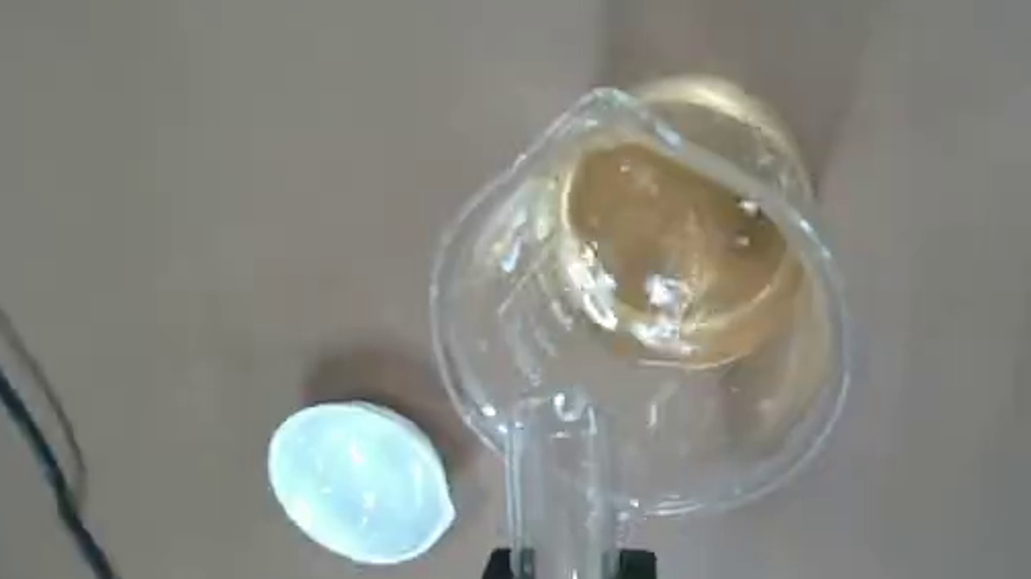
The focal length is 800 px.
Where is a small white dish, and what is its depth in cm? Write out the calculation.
Pixel: (356, 475)
Endpoints: (294, 413), (429, 548)
Span in pixels = sqrt((429 - 294)**2 + (548 - 413)**2) = 191 px
Real span ~ 6.6 cm
Distance from the camera = focal length * real span / span in pixels = 800 * 6.6 / 191 = 27.6 cm
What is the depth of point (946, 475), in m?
0.258
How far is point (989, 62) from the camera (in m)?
0.201
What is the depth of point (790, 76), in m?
0.210
